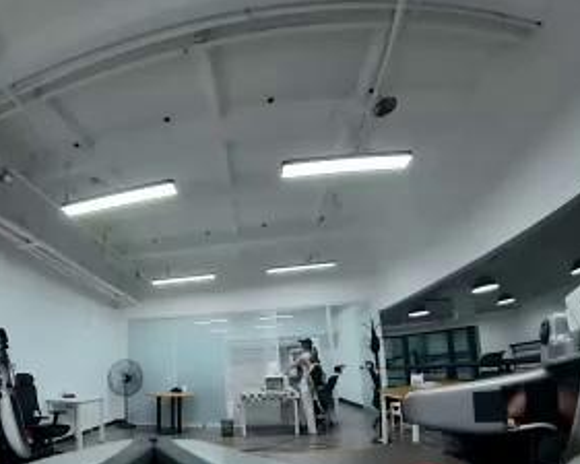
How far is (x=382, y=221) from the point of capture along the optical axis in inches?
232.09

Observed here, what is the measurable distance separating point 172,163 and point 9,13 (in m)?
2.32

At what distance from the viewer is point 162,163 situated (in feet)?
11.28

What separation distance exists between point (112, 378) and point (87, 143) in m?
4.29

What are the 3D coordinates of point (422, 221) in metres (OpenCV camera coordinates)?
(1.837, -0.171, 4.673)

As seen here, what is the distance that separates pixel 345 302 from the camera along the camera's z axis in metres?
6.02

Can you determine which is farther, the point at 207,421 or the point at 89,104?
the point at 207,421

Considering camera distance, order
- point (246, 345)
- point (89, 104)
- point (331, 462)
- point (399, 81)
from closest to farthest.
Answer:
point (331, 462), point (89, 104), point (399, 81), point (246, 345)

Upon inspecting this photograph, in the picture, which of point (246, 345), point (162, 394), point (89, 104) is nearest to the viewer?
point (89, 104)

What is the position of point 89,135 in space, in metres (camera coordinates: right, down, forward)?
(-1.867, -1.066, 2.658)

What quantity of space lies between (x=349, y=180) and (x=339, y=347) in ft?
9.94

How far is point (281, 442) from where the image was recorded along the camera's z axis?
402.1 cm

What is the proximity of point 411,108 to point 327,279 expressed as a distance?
139.08 inches

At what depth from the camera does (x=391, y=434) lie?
397.9 cm

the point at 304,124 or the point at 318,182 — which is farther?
the point at 318,182

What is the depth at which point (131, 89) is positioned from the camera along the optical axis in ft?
7.85

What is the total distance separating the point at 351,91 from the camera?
10.368 ft

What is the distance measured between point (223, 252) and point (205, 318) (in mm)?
1362

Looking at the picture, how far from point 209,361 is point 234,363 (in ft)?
1.49

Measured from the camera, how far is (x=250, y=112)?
122.84 inches

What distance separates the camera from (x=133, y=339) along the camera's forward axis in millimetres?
5242

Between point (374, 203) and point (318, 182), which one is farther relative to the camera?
point (374, 203)

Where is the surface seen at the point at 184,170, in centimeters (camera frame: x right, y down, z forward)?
(-120.7, -78.0, 366.7)
